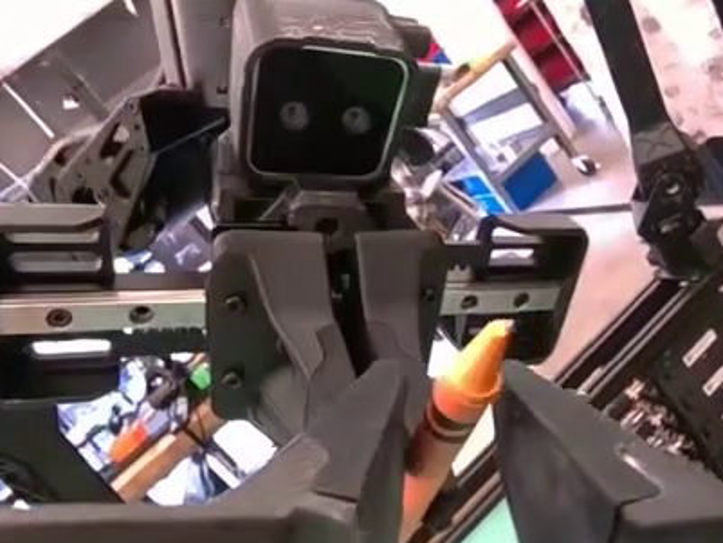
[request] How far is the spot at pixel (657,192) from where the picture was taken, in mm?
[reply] ~524 mm
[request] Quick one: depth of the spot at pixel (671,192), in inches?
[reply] ~20.4 in
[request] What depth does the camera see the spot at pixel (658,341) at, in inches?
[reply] ~21.3 in
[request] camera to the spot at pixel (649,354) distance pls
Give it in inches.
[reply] ~21.3 in
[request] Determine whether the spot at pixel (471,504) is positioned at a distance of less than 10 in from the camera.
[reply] no
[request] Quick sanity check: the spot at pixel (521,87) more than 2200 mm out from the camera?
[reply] yes
